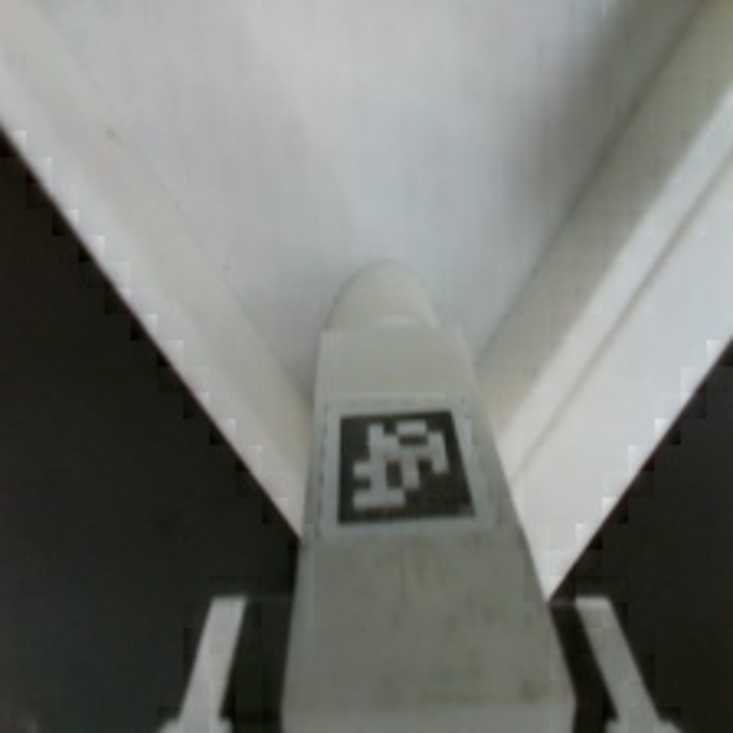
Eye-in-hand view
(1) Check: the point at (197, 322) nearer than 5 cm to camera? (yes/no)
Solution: no
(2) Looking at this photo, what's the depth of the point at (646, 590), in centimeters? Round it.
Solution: 17
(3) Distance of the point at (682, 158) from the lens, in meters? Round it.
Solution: 0.11
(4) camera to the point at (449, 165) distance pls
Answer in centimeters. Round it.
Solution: 13
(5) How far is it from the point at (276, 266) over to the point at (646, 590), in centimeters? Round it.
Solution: 13
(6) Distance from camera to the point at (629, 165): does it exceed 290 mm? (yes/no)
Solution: no
